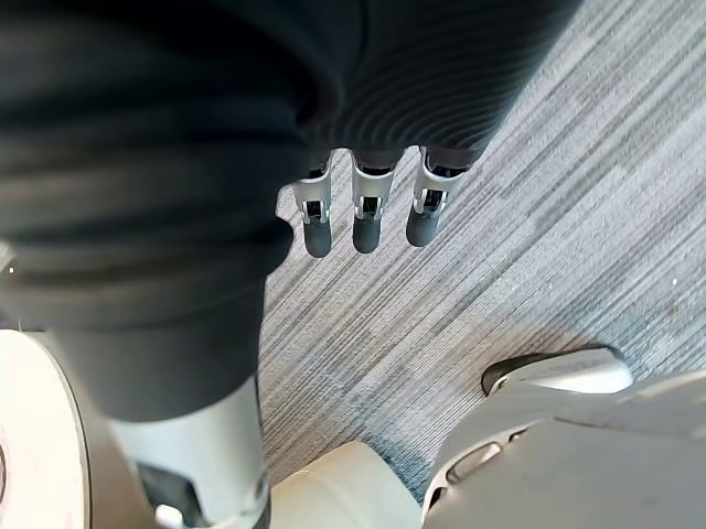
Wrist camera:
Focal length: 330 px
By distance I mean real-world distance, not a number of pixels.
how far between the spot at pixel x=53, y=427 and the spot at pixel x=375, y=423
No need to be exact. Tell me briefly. Close to 49 cm.
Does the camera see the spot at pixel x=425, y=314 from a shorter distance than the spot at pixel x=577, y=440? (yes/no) no
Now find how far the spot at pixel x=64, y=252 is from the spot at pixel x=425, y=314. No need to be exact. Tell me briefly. I'd say 54 cm.
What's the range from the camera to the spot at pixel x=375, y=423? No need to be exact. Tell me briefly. 57 cm, roughly.
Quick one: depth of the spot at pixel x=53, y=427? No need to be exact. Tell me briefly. I'd estimate 49 cm.
